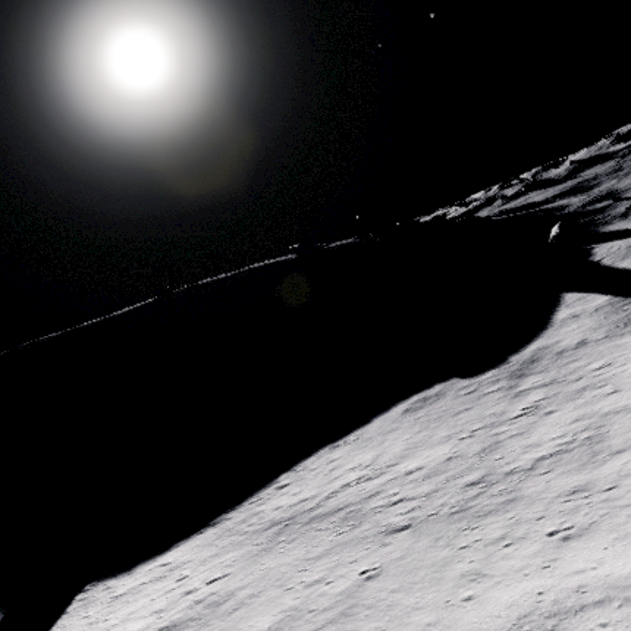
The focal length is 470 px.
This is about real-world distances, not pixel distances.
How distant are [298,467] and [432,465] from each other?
42.5 ft

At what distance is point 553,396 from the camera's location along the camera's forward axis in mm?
25602

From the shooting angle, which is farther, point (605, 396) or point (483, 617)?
point (605, 396)

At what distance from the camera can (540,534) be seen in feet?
45.4

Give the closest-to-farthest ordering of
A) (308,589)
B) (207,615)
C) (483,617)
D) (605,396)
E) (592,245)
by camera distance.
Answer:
1. (483,617)
2. (308,589)
3. (207,615)
4. (605,396)
5. (592,245)

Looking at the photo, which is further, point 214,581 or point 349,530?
point 214,581

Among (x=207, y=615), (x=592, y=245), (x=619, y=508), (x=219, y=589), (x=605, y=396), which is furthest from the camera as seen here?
(x=592, y=245)

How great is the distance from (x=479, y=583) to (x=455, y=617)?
4.59 ft

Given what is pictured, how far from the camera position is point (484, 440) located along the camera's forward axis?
23391mm

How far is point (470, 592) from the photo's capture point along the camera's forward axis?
12.6 meters

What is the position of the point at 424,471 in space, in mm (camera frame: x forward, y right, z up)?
(22830, 5543, -8003)

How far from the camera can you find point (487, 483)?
1873 centimetres

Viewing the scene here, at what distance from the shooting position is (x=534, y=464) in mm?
18721

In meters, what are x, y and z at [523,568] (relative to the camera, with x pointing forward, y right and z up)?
(12.66, 5.97, -7.33)

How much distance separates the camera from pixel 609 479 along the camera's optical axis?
15.3m

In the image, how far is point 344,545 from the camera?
18.9m

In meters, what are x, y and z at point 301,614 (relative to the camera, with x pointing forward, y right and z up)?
(15.29, -0.45, -10.29)

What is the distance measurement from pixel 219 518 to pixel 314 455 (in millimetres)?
7875

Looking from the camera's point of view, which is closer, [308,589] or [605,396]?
[308,589]

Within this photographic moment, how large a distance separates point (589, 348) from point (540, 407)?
969cm

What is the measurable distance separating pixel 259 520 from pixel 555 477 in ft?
57.1

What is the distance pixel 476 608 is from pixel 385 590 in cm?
344

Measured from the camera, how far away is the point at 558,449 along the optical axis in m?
19.2
